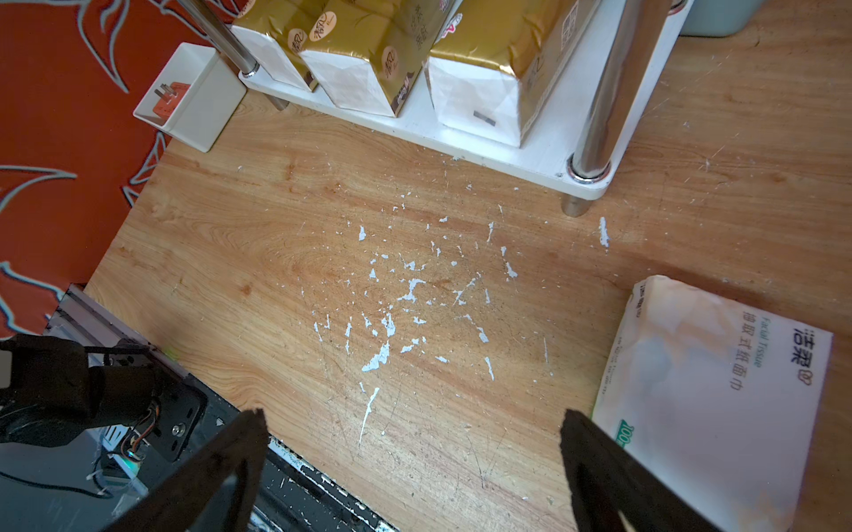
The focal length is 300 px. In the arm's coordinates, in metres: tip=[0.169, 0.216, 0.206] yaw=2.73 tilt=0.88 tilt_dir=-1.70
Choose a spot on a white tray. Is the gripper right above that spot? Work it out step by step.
White tray: at (537, 161)
Where the gripper would land: (486, 400)
Offset right in the picture ≈ 0.061 m
Offset up in the picture ≈ 0.177 m
Picture right, in the arm's axes = (cos(yaw), sin(yaw)) = (cos(2.73), sin(2.73)) = (-0.916, 0.400)
Picture up, in the arm's axes = (-sin(yaw), cos(yaw)) = (-0.400, -0.916)
Move = offset right · picture right + offset up · picture up = 0.061 · (-0.916, 0.400) + 0.177 · (-0.400, -0.916) = (-0.127, -0.138) m
Target = tip + move = (0.169, 0.216) + (-0.127, -0.138) = (0.042, 0.078) m
Length of the move = √((-0.127)² + (-0.138)²) = 0.188 m
Lined up (within 0.02 m)? 0.188 ≥ 0.02, so no
